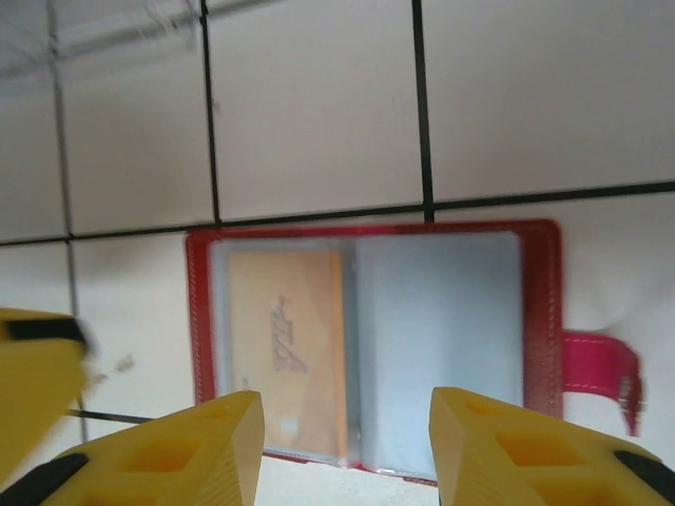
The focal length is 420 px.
**Question:** What direction, left or right, puts the gripper in line with the red card holder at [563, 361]?
**Answer:** right

